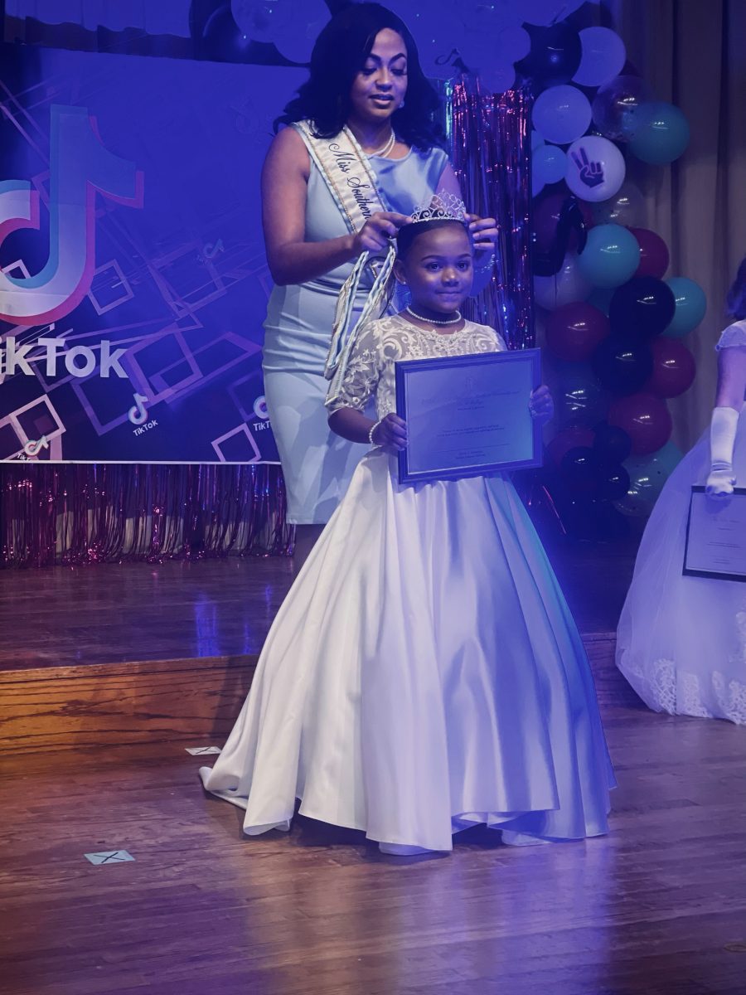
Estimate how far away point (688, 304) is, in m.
6.699
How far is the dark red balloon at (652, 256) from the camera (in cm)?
668.8
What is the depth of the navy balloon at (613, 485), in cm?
636.3
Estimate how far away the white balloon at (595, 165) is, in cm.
638.7
